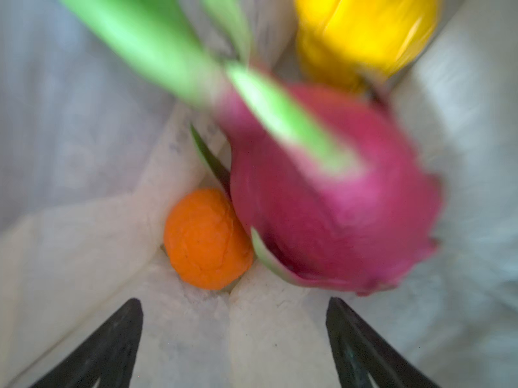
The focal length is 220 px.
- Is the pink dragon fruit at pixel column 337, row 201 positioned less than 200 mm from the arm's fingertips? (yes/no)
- yes
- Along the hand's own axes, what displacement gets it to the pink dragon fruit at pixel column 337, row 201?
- right: 38 mm / up: 48 mm / forward: 6 mm
